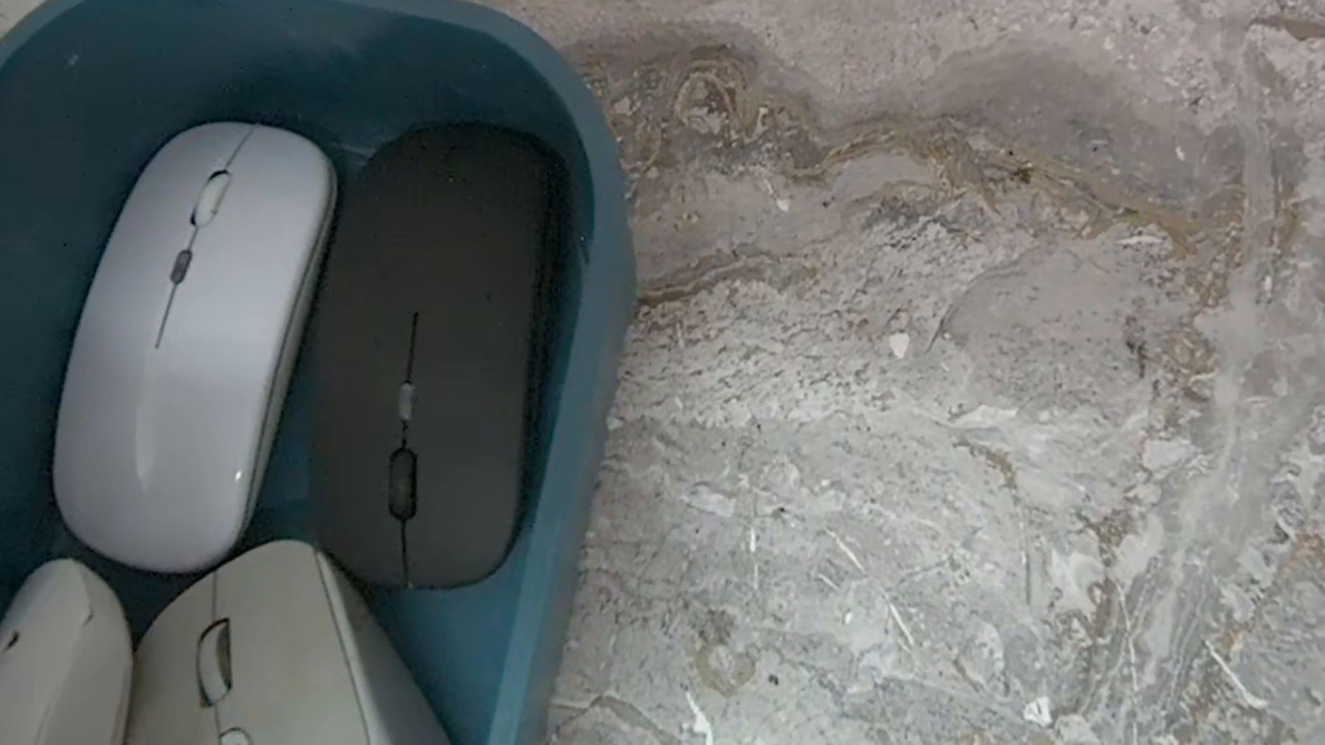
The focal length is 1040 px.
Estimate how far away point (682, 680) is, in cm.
25.7
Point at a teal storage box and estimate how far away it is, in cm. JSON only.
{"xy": [170, 47], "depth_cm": 26.3}
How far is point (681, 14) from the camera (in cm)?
30.0
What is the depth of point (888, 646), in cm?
25.3
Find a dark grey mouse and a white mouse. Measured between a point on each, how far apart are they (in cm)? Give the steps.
Dark grey mouse: at (429, 311), depth ≈ 25.6 cm
White mouse: at (212, 254), depth ≈ 26.7 cm
Difference across the image ≈ 6.1 cm
Depth difference = 26.7 - 25.6 = 1.1 cm
Straight-line distance = sqrt(difference across the image^2 + depth difference^2) = sqrt(6.1^2 + 1.1^2) = 6.2 cm
